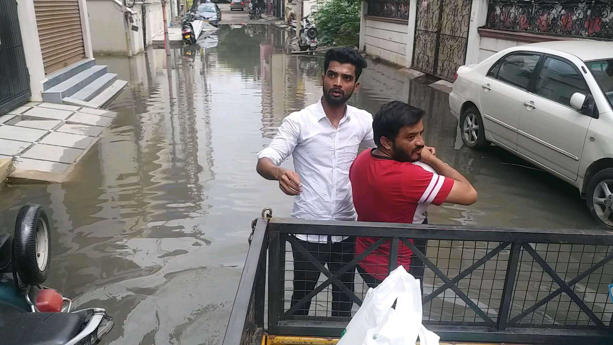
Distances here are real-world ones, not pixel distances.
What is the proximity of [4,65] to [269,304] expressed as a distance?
727 cm

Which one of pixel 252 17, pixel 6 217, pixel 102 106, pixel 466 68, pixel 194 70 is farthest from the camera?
pixel 252 17

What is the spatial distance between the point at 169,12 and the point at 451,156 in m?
29.2

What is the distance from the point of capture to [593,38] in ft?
26.3

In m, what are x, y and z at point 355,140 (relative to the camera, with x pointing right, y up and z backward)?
(0.26, 0.17, -2.61)

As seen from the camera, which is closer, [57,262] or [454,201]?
[454,201]

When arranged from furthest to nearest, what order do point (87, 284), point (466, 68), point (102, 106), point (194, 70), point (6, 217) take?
point (194, 70)
point (102, 106)
point (466, 68)
point (6, 217)
point (87, 284)

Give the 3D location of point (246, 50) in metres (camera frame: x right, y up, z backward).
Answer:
(-2.56, 5.18, -20.98)

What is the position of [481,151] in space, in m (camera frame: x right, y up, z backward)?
(2.51, 0.30, -7.08)

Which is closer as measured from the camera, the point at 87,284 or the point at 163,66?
the point at 87,284

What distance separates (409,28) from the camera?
594 inches

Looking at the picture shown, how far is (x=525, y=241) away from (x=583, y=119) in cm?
331

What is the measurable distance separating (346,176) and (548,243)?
3.27ft

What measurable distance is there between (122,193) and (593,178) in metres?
4.81

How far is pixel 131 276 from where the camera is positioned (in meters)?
3.89

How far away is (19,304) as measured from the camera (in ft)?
7.89

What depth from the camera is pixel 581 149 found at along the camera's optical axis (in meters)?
4.82

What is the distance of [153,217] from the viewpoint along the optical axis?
16.1 ft

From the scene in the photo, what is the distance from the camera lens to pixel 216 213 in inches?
198

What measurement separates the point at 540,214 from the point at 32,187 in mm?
5513

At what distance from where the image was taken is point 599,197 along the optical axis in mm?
4660

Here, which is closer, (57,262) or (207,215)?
(57,262)

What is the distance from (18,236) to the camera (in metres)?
2.42
